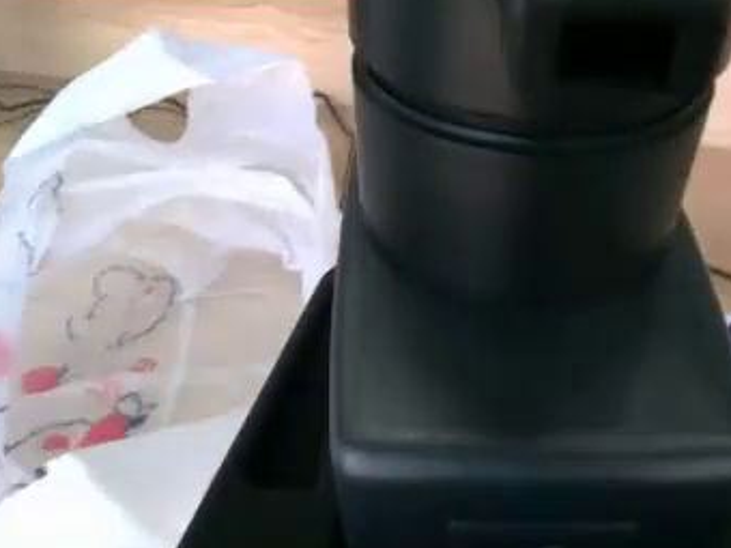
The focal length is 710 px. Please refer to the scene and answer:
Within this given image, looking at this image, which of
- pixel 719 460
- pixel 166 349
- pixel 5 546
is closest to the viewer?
pixel 719 460

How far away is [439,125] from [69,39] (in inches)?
38.02

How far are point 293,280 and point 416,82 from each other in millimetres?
442

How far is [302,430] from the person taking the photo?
0.09 meters

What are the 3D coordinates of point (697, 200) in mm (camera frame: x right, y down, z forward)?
(264, -59, 539)

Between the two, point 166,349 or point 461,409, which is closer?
point 461,409

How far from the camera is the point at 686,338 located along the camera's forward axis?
69 millimetres

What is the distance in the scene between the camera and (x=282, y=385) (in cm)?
9.4

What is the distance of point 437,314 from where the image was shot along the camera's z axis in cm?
7.3

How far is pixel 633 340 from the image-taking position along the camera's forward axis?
69mm

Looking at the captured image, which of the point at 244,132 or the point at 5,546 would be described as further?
the point at 244,132

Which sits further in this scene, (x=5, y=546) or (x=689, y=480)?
(x=5, y=546)

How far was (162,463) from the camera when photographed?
0.25 metres

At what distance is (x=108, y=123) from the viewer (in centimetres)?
45.9

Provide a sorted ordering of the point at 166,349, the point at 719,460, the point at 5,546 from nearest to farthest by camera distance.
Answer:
the point at 719,460
the point at 5,546
the point at 166,349

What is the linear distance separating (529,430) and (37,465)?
0.41 metres

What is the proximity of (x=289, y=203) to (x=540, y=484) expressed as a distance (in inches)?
17.45

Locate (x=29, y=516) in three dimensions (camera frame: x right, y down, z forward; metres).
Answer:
(-0.115, 0.084, 0.248)

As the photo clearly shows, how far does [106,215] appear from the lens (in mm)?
487

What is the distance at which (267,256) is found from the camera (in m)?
0.52

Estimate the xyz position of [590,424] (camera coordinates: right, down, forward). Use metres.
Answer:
(0.021, 0.014, 0.063)
